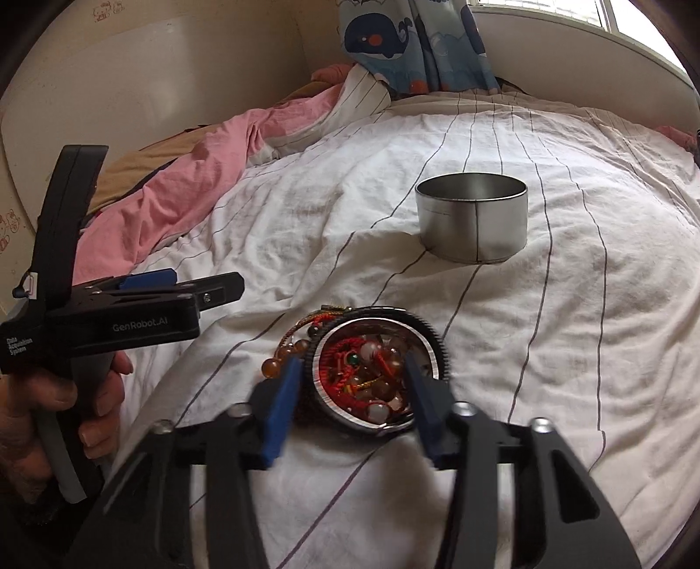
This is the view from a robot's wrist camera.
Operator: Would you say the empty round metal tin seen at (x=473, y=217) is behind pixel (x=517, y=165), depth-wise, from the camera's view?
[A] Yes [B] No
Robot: [B]
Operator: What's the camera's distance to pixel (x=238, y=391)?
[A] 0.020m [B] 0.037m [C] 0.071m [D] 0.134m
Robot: [D]
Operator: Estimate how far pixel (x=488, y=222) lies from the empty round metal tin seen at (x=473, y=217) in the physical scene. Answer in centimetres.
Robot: 1.2cm
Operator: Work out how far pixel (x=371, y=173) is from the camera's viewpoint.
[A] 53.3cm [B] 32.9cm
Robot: [B]
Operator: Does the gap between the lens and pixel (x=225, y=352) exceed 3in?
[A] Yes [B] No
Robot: [A]
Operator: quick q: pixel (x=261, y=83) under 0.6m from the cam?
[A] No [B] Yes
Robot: [A]
